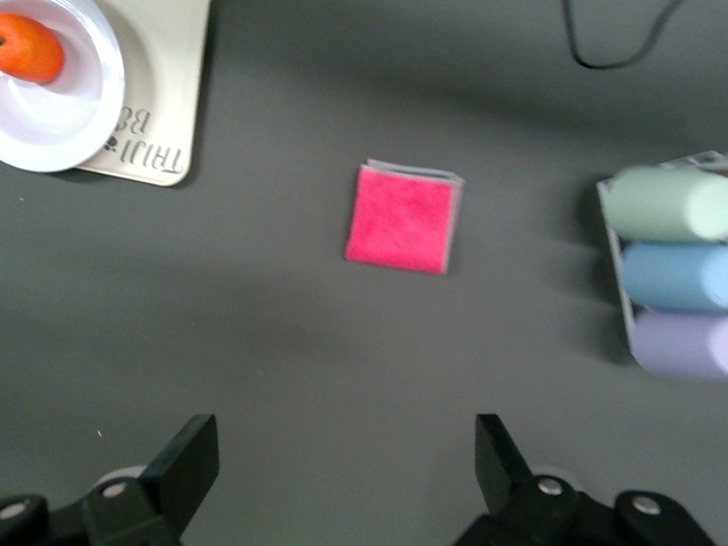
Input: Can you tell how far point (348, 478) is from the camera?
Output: 60.6 cm
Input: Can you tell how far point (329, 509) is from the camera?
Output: 61.6 cm
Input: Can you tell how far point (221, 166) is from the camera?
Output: 54.3 cm
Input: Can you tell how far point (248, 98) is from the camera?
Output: 52.7 cm
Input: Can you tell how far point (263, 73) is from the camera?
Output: 52.1 cm
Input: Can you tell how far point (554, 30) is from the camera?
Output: 49.2 cm
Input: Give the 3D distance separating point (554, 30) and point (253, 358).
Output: 54.0 cm
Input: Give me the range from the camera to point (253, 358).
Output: 58.5 cm
